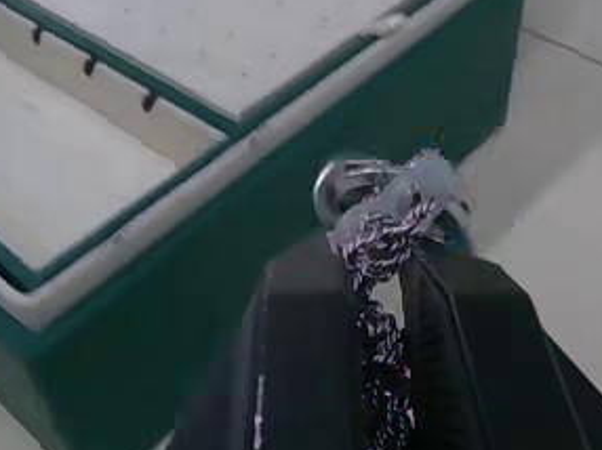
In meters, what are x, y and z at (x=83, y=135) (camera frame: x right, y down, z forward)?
(-0.053, -0.022, 0.200)

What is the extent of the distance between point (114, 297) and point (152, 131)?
0.171ft

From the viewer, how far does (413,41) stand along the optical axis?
0.201m

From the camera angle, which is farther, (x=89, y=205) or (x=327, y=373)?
(x=89, y=205)

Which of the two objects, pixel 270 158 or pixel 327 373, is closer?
pixel 327 373

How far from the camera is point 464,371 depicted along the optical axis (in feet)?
0.226

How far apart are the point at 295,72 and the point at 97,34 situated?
5.6 cm

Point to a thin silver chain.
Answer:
(384, 385)

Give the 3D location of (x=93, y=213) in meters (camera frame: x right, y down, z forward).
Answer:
(-0.046, -0.002, 0.182)

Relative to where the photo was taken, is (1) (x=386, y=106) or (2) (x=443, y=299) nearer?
(2) (x=443, y=299)

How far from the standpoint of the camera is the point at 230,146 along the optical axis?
0.579ft

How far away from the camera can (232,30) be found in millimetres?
207

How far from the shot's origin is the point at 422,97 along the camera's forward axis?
216 mm

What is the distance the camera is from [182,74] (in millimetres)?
197

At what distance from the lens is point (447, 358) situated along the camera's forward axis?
0.238 ft

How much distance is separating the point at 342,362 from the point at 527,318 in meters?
0.018

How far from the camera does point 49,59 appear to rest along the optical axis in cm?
21.5
